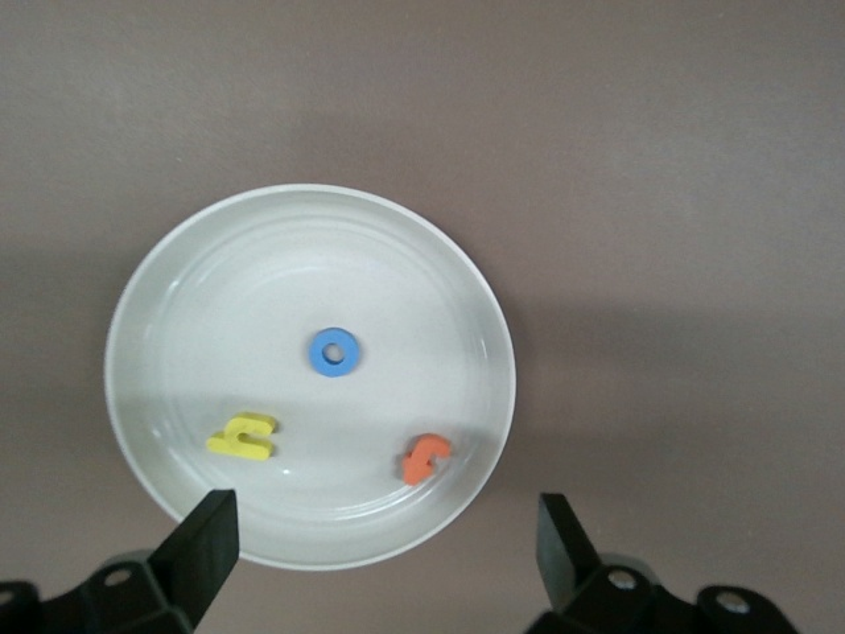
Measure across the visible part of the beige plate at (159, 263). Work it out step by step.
Actual size ≈ 19.8 cm
Edges: (132, 274), (489, 475)
Size in the image = √((489 − 132)² + (475 − 274)²) = 410 px
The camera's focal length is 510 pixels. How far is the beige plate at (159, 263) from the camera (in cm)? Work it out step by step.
Distance = focal length × actual size ÷ size in the image = 510 × 19.8 ÷ 410 = 24.6 cm
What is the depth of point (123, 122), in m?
0.245
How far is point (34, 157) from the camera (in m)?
0.247
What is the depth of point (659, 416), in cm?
28.7
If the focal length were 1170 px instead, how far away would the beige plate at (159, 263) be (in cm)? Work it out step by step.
Distance = focal length × actual size ÷ size in the image = 1170 × 19.8 ÷ 410 = 56.5 cm
